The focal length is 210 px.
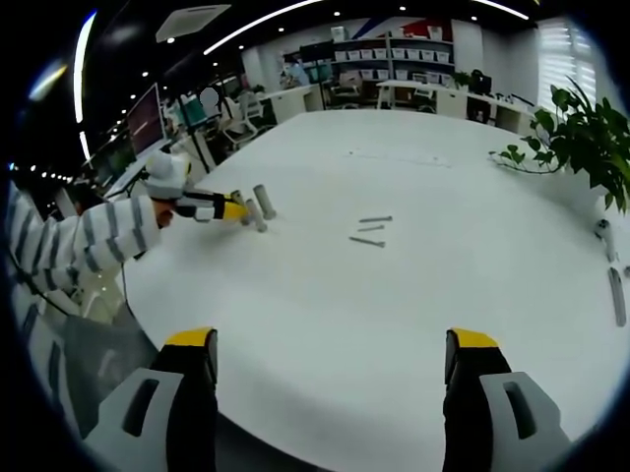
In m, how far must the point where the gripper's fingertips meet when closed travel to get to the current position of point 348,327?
0.099

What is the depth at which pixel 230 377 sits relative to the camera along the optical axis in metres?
0.188

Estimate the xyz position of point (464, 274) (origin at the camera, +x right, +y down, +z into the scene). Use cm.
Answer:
(18.2, 4.4, 22.9)

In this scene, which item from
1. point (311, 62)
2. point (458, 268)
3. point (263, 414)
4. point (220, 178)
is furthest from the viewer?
point (311, 62)

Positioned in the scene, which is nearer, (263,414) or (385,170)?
(263,414)

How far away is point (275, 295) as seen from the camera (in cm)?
26.0

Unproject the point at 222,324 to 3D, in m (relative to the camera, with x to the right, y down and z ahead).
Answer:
(-0.134, 0.110, 0.238)

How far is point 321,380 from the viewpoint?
0.179 metres

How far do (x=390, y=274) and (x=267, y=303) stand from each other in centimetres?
16.0

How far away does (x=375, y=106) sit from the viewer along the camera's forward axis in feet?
12.065

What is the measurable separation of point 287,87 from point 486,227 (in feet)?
15.196

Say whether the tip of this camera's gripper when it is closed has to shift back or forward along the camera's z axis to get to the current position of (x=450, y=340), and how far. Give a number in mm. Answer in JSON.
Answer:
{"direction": "back", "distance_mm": 60}

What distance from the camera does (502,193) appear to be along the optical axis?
1.060ft

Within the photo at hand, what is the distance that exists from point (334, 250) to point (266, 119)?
3670mm

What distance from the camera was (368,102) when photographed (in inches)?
149.81

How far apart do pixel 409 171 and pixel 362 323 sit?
344 millimetres

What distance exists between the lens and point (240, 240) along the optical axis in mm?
347

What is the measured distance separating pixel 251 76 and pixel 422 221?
6267 mm

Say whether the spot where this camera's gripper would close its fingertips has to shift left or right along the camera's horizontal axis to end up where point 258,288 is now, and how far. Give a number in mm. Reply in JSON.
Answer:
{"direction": "left", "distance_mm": 94}

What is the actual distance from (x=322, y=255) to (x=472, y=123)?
0.964 metres

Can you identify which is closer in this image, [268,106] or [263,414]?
[263,414]

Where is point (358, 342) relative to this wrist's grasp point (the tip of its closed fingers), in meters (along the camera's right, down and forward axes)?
(0.032, 0.046, 0.077)

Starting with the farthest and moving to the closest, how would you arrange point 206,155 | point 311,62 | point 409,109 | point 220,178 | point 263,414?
point 409,109, point 311,62, point 206,155, point 220,178, point 263,414

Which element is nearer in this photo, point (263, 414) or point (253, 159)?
point (263, 414)

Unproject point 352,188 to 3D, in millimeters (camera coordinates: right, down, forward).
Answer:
(55, -103, 396)

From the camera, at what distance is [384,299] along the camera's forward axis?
0.232 m

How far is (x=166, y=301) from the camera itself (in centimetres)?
27.6
